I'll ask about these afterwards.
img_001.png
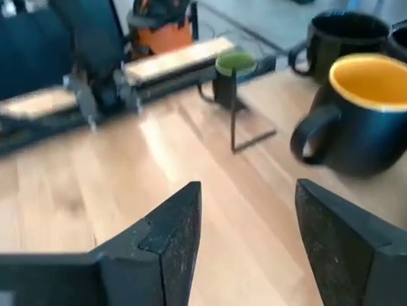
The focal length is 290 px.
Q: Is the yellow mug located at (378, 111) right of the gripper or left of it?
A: right
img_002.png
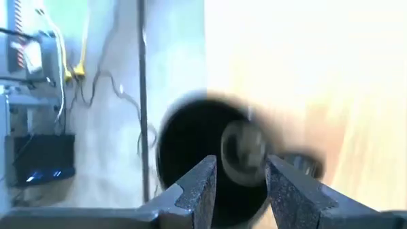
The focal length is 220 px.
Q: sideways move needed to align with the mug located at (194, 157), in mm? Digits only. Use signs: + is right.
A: -36
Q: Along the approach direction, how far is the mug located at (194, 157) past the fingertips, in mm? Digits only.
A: 103
